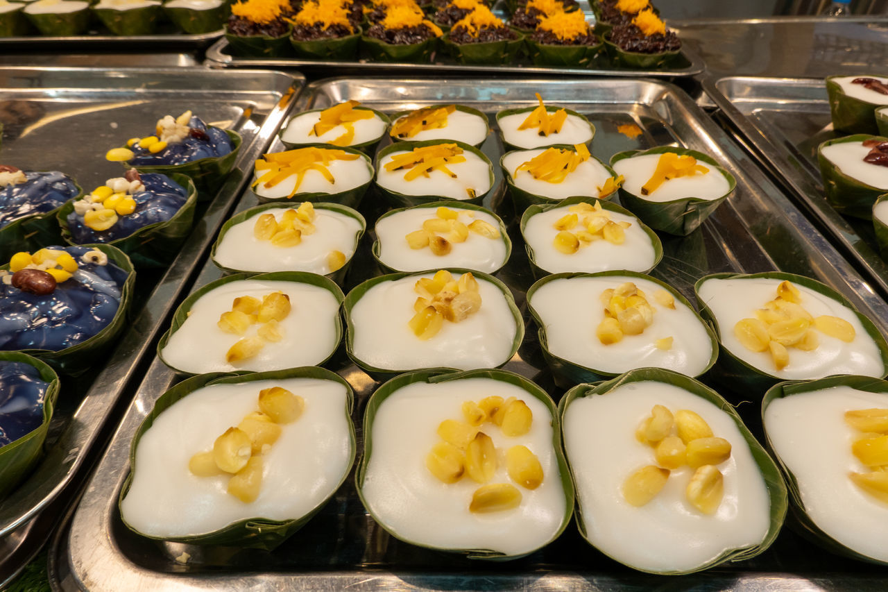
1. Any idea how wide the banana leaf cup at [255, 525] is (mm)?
75 millimeters or so.
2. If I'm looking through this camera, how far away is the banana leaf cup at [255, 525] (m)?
The banana leaf cup at [255, 525] sits about 0.16 meters away.
